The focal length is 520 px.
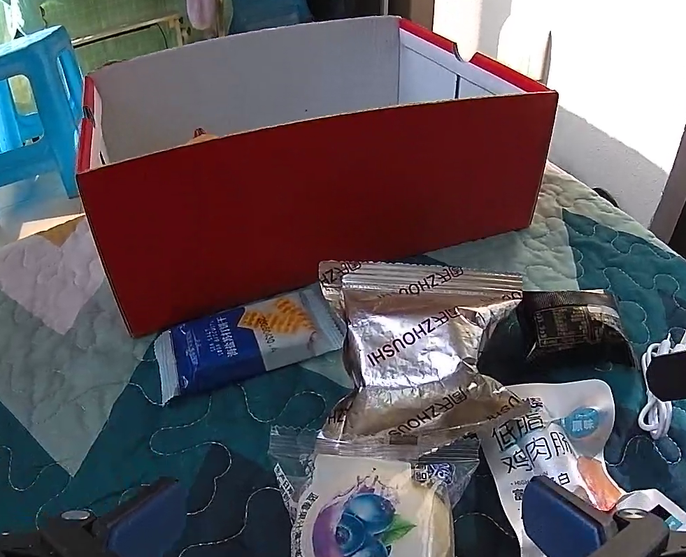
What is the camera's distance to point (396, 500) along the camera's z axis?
0.533 feet

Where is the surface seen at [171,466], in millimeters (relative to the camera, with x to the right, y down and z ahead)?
(-79, 84, 220)

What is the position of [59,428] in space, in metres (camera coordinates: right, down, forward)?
(-0.148, 0.073, 0.235)

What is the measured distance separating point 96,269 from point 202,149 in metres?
0.16

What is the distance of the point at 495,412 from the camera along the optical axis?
21.2 cm

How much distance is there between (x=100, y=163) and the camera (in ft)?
0.95

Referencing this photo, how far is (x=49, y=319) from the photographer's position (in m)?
0.30

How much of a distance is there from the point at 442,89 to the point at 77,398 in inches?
13.86

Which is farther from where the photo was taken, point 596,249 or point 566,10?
point 566,10

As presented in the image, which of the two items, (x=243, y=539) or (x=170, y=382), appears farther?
(x=170, y=382)

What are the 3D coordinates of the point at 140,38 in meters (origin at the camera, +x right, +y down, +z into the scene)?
(-0.733, -0.904, 1.680)

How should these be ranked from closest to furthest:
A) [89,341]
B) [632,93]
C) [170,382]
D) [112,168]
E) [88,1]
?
1. [112,168]
2. [170,382]
3. [89,341]
4. [632,93]
5. [88,1]

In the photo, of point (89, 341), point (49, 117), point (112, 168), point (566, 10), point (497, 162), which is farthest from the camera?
point (49, 117)

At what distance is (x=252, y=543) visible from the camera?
0.624ft

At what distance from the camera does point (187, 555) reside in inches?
7.27

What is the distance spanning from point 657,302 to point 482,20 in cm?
88.8

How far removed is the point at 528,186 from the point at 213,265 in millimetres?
211

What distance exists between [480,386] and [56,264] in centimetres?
30.8

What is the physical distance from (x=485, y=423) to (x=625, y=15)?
0.74 m

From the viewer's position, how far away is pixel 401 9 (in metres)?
1.73

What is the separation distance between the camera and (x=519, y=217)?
0.35m

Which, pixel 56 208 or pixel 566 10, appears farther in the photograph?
pixel 56 208

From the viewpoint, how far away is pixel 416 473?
0.17m
